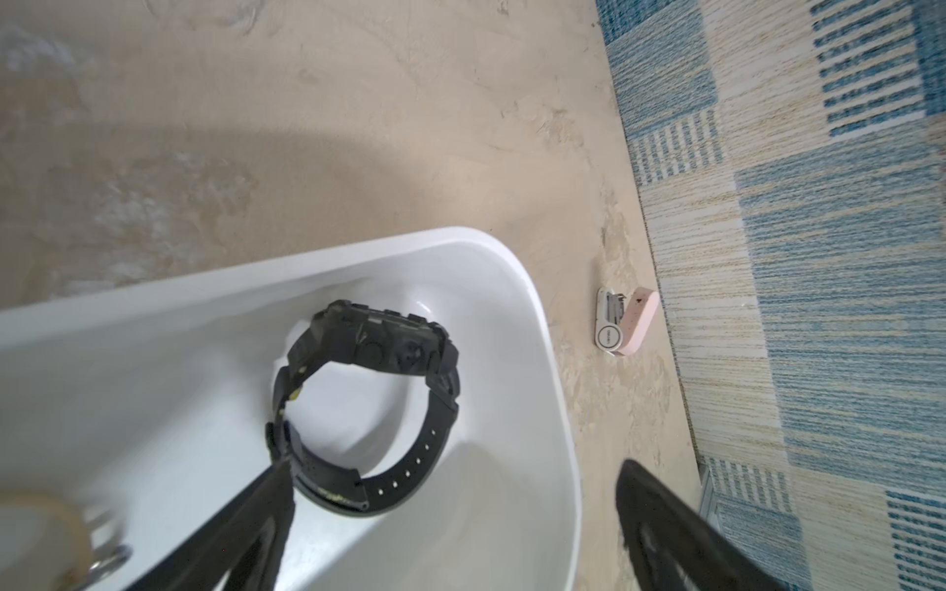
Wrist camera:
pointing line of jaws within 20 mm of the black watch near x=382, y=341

no

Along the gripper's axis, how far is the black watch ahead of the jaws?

about 34 mm

